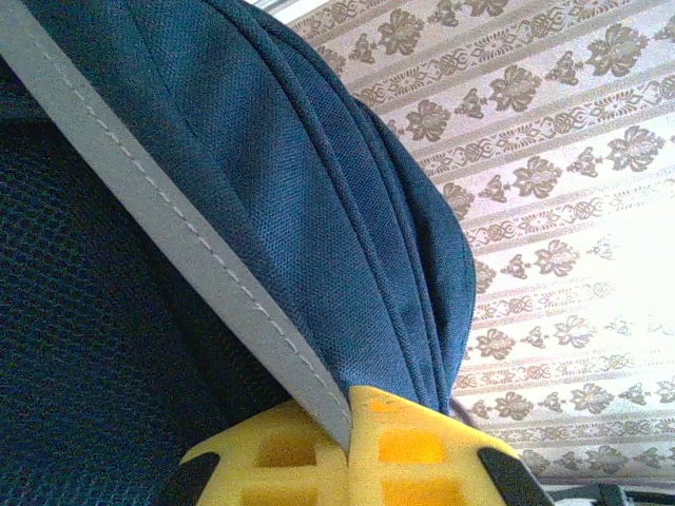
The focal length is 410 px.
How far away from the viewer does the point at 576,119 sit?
604mm

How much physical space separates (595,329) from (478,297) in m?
0.200

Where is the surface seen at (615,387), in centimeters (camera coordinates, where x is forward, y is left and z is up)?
(72.4, -48.9, -23.8)

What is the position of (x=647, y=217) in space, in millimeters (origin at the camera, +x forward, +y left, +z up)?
(620, -467, 55)

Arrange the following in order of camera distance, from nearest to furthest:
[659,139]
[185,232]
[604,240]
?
[185,232], [659,139], [604,240]

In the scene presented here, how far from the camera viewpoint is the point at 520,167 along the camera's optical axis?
65.0cm

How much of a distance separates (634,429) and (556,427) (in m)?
0.128

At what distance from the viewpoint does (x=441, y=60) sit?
63.2cm

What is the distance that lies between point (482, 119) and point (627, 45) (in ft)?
0.668

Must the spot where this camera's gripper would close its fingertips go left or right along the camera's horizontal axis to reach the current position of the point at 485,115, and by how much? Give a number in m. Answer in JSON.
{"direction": "right", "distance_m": 0.224}

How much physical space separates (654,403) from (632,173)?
0.413 meters

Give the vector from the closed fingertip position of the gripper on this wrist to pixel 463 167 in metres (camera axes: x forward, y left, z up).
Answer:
(0.582, -0.200, 0.177)

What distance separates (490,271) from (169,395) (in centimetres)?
70.4

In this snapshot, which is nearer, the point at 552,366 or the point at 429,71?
the point at 429,71

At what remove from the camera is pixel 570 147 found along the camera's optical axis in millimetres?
620

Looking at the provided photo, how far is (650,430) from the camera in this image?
733mm

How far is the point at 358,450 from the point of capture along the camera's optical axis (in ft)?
0.209

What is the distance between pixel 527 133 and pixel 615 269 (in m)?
0.264

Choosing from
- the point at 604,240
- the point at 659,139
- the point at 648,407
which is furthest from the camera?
the point at 648,407

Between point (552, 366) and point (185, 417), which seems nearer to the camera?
point (185, 417)

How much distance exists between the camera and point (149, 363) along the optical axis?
8.4cm

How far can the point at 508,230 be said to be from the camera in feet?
2.258

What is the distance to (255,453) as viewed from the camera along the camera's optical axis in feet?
0.218

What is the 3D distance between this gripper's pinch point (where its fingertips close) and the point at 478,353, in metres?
0.752

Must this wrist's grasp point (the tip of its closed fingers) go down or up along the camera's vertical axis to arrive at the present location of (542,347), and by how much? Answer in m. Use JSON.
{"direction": "down", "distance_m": 0.135}

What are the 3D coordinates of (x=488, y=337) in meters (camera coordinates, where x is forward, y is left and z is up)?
(0.764, -0.275, -0.157)
